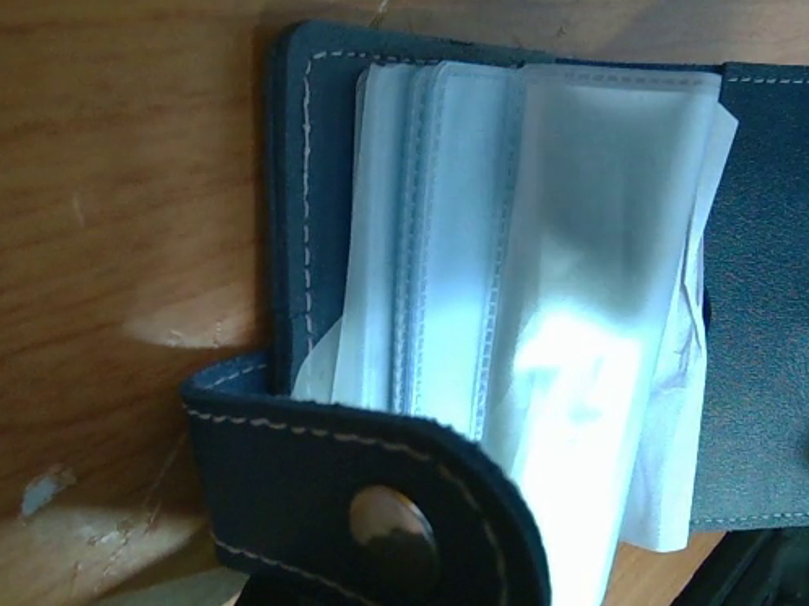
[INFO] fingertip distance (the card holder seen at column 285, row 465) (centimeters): 3.5
